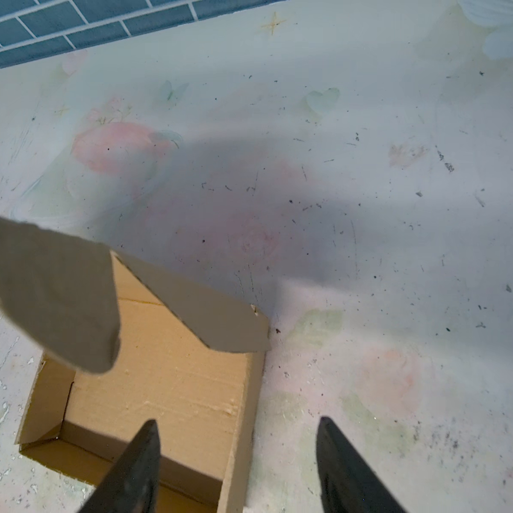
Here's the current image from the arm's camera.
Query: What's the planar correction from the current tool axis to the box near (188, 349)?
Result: Left: 40 mm and down: 98 mm
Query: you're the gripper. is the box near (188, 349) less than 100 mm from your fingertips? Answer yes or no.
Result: No
